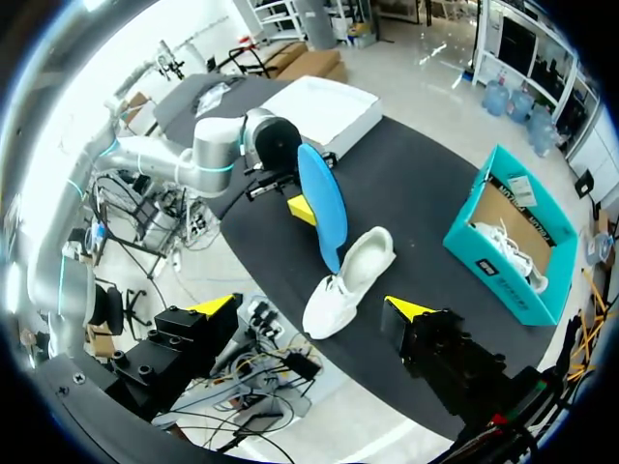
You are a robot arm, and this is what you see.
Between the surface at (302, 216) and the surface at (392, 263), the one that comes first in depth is the surface at (302, 216).
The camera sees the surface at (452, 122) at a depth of 140.7 cm.
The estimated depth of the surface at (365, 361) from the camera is 40.8 cm.
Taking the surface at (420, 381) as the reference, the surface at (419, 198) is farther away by 15.9 cm.
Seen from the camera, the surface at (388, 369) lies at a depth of 38.4 cm.
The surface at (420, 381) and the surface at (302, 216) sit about 49.6 cm from each other.
